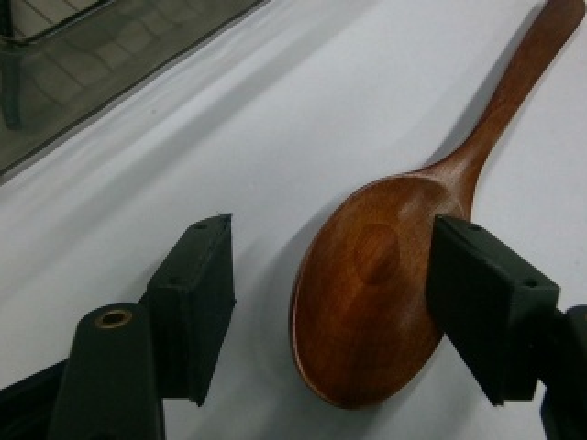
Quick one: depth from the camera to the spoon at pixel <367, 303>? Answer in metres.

Close to 0.089 m.

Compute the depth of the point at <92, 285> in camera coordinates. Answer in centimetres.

It's about 10.9 cm away.

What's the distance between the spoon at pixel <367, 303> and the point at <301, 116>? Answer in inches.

Roughly 2.8 in in a straight line.

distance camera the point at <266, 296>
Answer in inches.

4.3 in.

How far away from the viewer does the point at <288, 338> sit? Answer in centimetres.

Its depth is about 10.3 cm.

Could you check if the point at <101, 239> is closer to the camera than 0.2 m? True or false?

true

